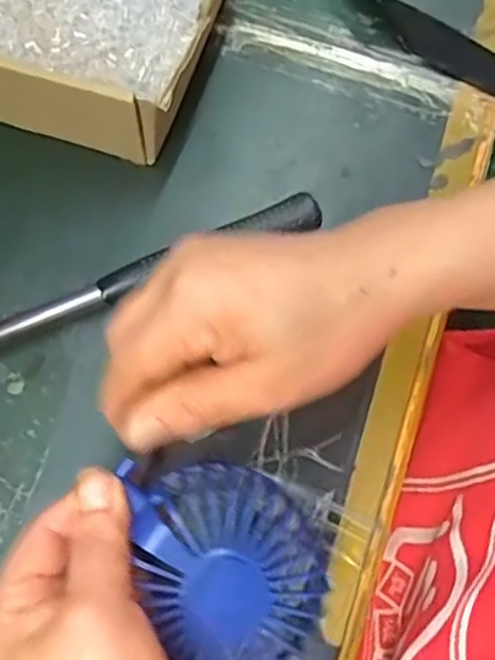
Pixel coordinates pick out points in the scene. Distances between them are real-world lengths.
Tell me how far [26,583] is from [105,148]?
0.235 m

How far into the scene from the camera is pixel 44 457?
1.137 ft

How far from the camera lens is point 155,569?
0.273m

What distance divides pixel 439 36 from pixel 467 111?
4.9 cm

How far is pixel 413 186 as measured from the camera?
0.405 m

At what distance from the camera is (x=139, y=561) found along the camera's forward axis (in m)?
0.272

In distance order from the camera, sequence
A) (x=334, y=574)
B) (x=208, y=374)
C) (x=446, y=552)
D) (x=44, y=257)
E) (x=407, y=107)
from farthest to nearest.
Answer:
(x=407, y=107), (x=44, y=257), (x=334, y=574), (x=446, y=552), (x=208, y=374)

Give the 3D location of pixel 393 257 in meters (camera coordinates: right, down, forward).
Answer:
(0.056, -0.029, 0.274)

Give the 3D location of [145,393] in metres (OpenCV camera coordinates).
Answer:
(-0.040, 0.025, 0.272)

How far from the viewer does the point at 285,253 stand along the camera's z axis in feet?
0.876

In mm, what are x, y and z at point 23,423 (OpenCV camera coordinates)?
(-114, 47, 350)

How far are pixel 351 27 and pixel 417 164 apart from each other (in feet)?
0.328

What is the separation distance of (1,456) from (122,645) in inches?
5.48

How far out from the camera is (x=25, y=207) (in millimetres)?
383

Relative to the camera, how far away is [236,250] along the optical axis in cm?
26.4

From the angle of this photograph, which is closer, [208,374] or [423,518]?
[208,374]

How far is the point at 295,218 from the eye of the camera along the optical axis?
371 millimetres

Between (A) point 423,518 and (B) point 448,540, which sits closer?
(B) point 448,540

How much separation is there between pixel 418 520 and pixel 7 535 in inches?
7.81

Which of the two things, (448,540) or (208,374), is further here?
(448,540)

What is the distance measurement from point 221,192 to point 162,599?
8.64 inches

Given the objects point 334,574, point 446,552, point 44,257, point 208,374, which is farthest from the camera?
point 44,257

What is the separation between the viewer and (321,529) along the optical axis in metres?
0.346
